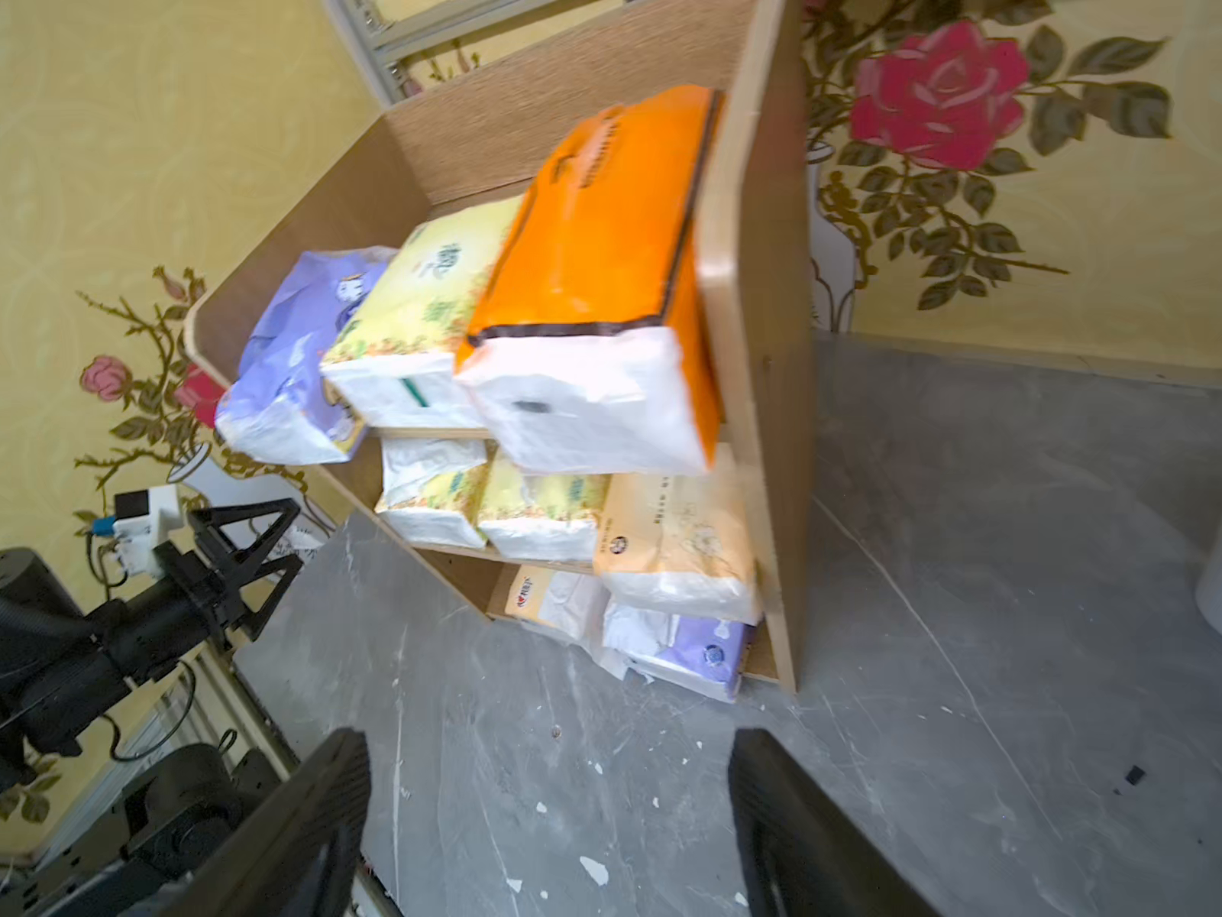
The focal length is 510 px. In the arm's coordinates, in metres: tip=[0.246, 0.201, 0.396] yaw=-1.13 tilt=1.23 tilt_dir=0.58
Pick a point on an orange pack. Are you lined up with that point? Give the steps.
Orange pack: pixel (593, 272)
Where the gripper would land if lowered vertically: (746, 912)
Error right in the picture ~ 0.022 m (as if seen from straight overhead; perspective puts the point's pixel left of the landing spot)
Error up in the picture ~ 0.130 m
Picture right, in the arm's axes = (cos(yaw), sin(yaw)) = (cos(-1.13), sin(-1.13)) = (0.427, -0.904)
Picture up, in the arm's axes = (-sin(yaw), cos(yaw)) = (0.904, 0.427)
Move = error right * picture right + error up * picture up = 0.022 * (0.427, -0.904) + 0.130 * (0.904, 0.427) = (0.127, 0.036) m
New position = tip + move = (0.246, 0.201) + (0.127, 0.036) = (0.373, 0.237) m
Length of the move = sqrt(0.127**2 + 0.036**2) = 0.132 m
Lined up (within 0.02 m)? 0.132 >= 0.02, so no
